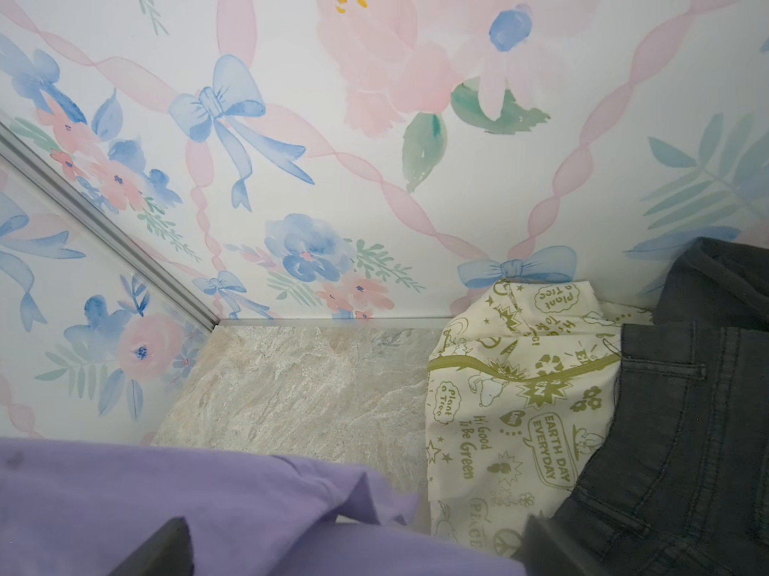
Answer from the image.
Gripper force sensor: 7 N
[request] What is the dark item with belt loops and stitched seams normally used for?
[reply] Wearing as clothing
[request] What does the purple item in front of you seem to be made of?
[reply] Soft fabric
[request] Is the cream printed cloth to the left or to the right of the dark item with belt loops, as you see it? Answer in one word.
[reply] Left
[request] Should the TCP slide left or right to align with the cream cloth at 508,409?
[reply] Hmm, right.
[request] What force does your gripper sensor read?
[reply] 7 N
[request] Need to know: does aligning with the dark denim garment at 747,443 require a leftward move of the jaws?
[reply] no
